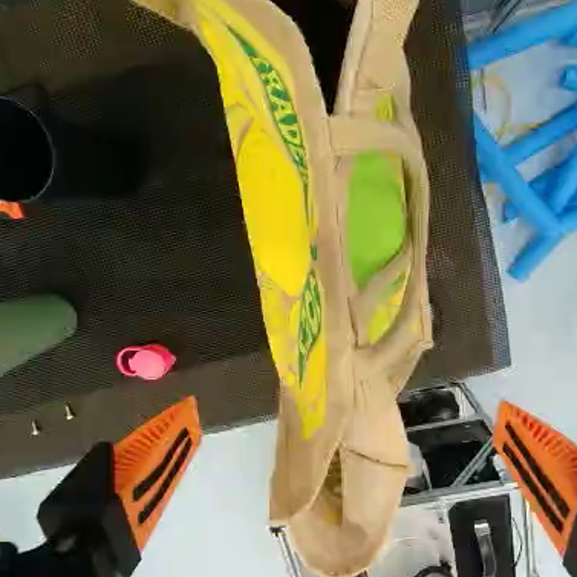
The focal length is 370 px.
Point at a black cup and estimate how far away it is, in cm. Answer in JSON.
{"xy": [22, 155], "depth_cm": 36.2}
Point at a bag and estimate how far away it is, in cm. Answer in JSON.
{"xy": [335, 185], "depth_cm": 21.5}
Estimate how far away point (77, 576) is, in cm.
9.6
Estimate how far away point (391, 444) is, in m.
0.284
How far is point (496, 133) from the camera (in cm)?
102.1
